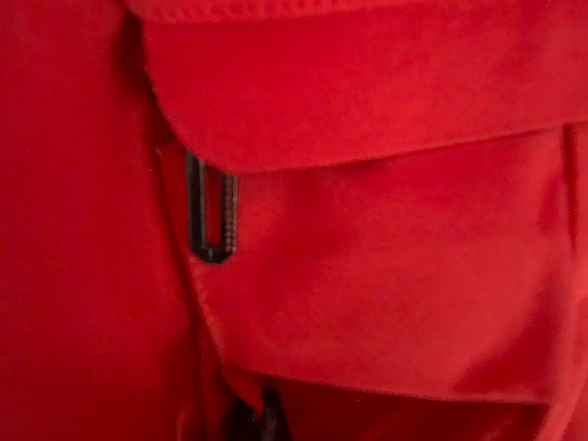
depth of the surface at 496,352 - 9.4 cm
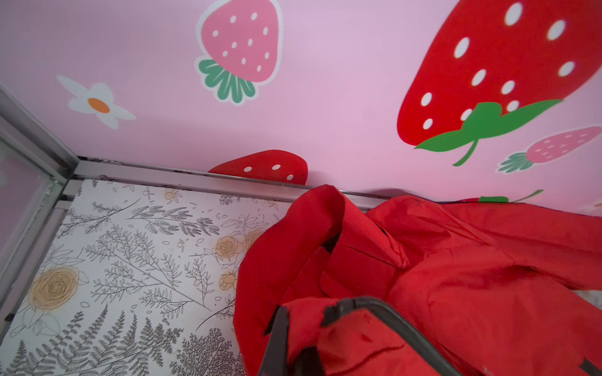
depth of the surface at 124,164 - 29.7 cm
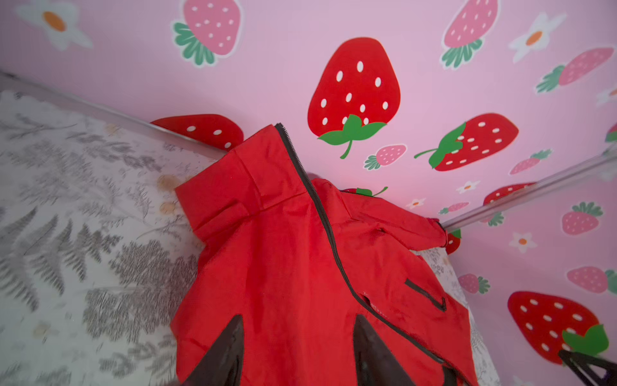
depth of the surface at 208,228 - 27.7 cm
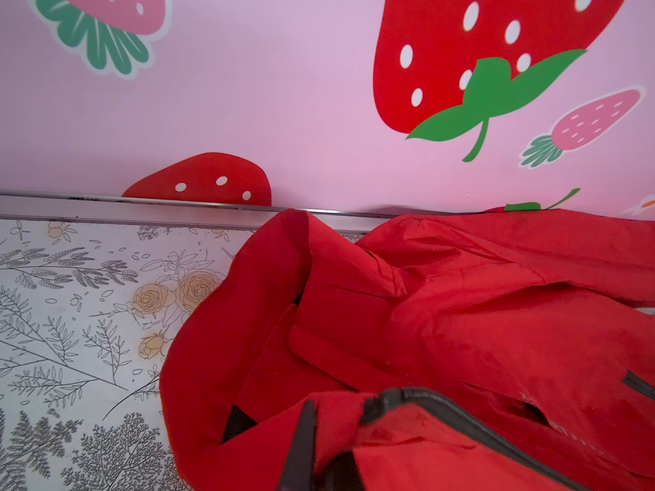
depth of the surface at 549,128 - 27.4 cm
